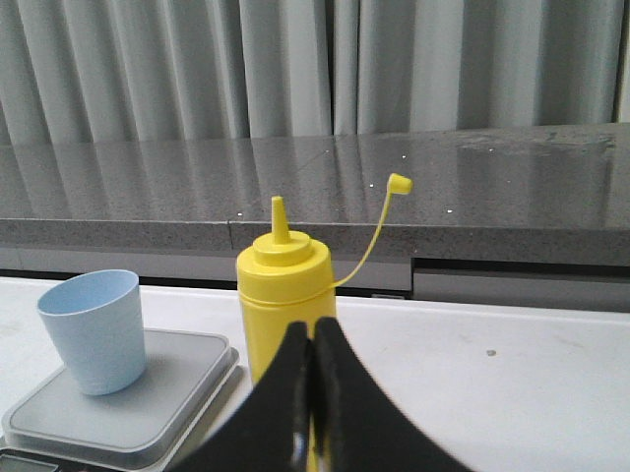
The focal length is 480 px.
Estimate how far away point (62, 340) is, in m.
0.38
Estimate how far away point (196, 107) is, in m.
1.28
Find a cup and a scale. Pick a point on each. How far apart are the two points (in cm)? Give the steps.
Cup: at (91, 314), depth ≈ 36.4 cm
Scale: at (62, 430), depth ≈ 37.2 cm
Gap in the image plane ≈ 9.3 cm
Depth gap = 37.2 − 36.4 = 0.8 cm
Straight-line distance = √(gap in the image plane² + depth gap²) = √(9.3² + 0.8²) = 9.3 cm
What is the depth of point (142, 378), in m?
0.42
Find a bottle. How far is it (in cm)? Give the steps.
Pixel: (287, 284)
Opposite edges: (259, 237), (339, 285)
Size in the image = √((339 − 259)² + (285 − 237)²) = 93 px
Actual size ≈ 6.0 cm
Distance = focal length × actual size / size in the image = 480 × 6.0 / 93 = 31.0 cm
